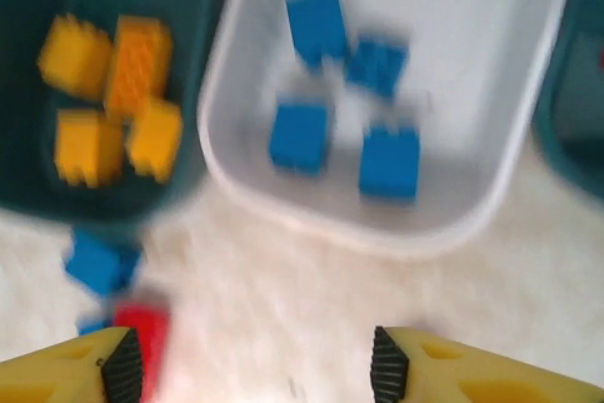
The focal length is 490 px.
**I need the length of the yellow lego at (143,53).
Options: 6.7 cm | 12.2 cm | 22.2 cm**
6.7 cm

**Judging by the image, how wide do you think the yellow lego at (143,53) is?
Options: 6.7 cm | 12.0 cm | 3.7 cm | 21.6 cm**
3.7 cm

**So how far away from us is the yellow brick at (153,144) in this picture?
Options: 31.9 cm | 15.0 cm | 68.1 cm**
31.9 cm

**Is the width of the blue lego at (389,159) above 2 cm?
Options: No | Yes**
Yes

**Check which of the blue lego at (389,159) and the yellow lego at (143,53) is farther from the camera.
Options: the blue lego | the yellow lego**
the yellow lego

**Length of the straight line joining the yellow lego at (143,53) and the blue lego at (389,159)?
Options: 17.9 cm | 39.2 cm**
17.9 cm

